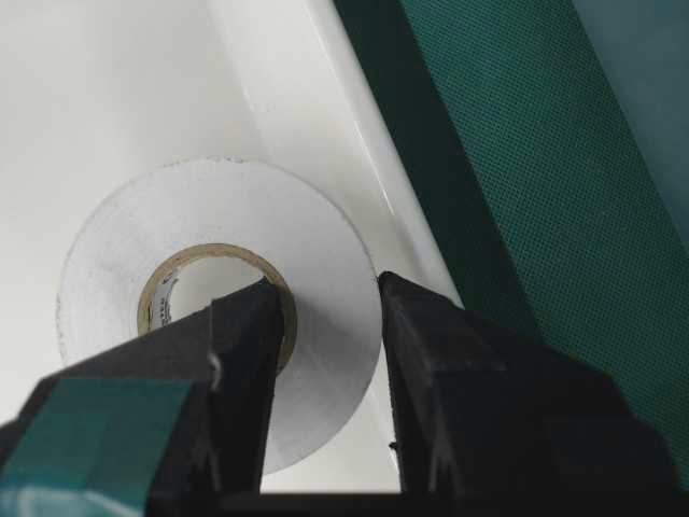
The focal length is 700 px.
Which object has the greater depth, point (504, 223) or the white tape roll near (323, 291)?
point (504, 223)
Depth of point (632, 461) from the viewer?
7.8 cm
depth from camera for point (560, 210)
23.5 cm
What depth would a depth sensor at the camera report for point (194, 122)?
22.6 cm
